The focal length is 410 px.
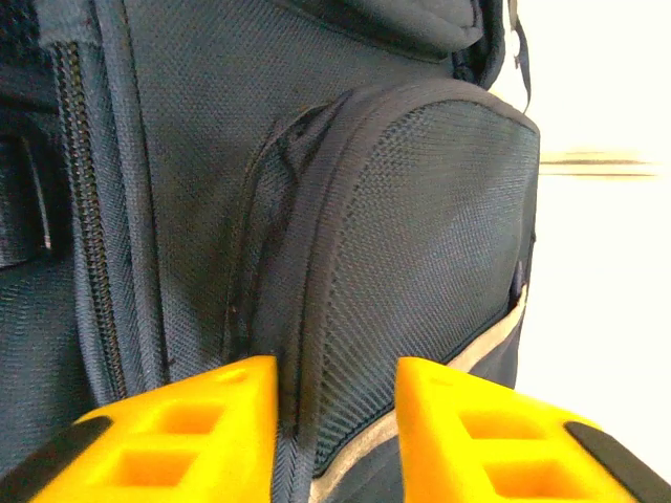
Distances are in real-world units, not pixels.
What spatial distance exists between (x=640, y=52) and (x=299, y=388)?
540mm

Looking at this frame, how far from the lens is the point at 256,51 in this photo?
99mm

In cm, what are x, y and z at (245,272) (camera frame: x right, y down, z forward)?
(-2.3, 0.6, 10.6)

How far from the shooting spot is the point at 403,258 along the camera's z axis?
11.6cm

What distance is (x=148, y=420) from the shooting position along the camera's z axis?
0.211 ft

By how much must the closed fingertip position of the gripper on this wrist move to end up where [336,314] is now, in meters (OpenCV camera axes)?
(-0.001, -0.015, 0.000)

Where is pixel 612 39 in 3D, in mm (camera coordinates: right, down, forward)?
(296, -223, 431)

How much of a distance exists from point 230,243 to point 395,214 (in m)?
0.044

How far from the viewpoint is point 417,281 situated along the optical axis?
125 mm

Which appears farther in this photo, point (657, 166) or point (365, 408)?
point (657, 166)

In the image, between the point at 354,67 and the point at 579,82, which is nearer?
the point at 354,67

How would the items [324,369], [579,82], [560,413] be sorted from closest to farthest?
[560,413], [324,369], [579,82]

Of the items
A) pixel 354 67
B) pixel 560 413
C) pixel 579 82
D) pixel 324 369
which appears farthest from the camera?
pixel 579 82

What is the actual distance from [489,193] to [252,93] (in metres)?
0.100

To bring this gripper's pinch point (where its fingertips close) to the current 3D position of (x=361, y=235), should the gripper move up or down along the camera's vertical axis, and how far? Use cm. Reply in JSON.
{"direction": "up", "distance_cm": 3.3}

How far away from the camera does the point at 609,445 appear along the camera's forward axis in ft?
0.191

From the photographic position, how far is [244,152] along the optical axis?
0.332 ft

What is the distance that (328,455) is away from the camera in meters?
0.101

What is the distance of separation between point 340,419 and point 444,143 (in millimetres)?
84

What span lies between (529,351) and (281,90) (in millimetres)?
631

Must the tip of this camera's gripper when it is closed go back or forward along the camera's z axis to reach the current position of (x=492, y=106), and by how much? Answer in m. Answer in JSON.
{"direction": "forward", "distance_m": 0.052}

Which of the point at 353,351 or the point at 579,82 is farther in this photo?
the point at 579,82

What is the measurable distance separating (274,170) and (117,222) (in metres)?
0.040

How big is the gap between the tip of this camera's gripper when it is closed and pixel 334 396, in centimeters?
0.7

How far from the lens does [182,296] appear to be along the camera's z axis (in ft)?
0.308

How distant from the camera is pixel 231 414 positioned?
0.066 metres

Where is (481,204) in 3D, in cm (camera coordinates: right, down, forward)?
(5.6, -1.7, 15.4)
